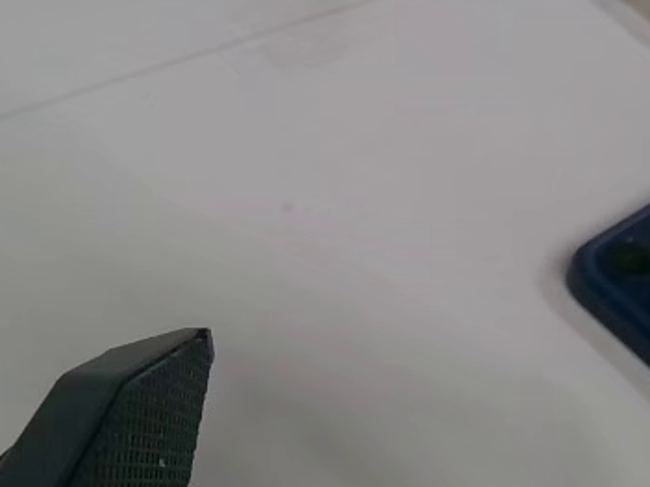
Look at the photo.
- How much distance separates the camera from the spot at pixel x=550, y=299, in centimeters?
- 19.5 centimeters.
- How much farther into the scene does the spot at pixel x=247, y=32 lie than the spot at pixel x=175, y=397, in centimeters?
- 18.1 centimeters.
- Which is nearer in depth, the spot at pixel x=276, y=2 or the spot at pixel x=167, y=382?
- The spot at pixel x=167, y=382.
